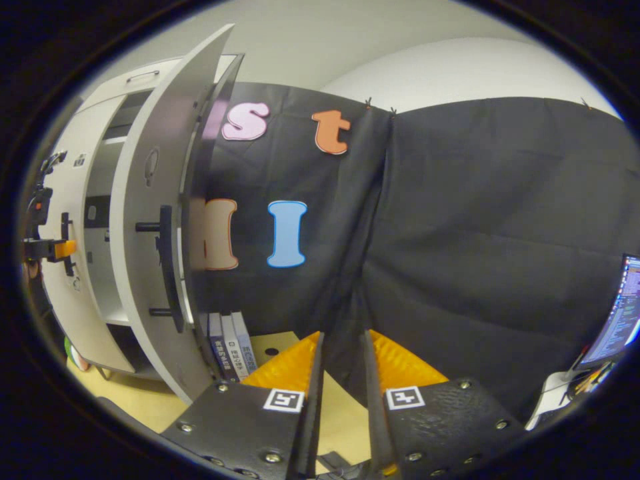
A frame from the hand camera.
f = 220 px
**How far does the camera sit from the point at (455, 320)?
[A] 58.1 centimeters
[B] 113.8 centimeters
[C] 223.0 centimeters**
[A] 58.1 centimeters

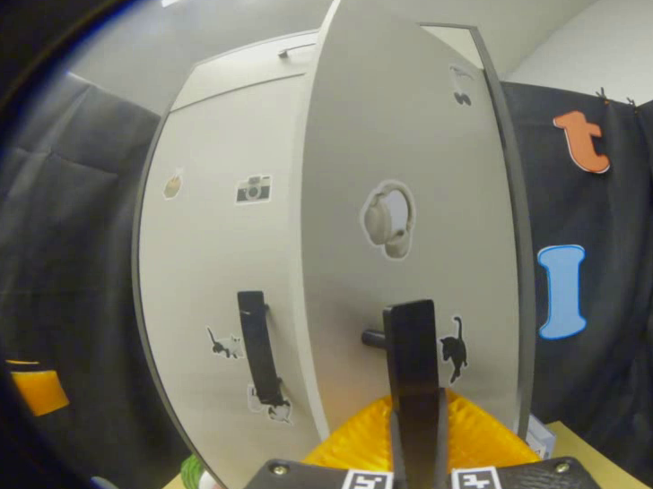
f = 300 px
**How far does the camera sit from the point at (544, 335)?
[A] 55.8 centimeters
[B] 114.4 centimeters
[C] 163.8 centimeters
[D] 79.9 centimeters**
[A] 55.8 centimeters

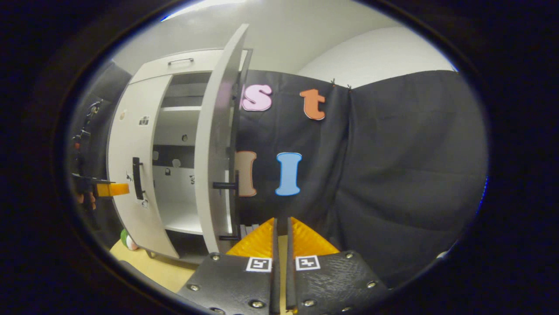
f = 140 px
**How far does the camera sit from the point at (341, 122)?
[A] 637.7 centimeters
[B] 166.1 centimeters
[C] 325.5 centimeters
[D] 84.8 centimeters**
[D] 84.8 centimeters

